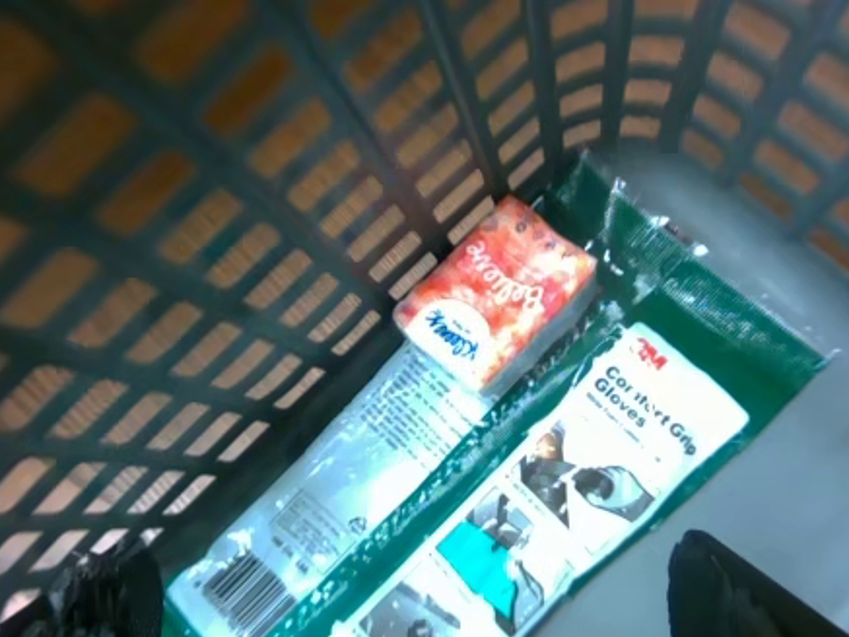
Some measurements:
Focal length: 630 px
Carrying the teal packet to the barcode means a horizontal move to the left in the frame.
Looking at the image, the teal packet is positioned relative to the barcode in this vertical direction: up.
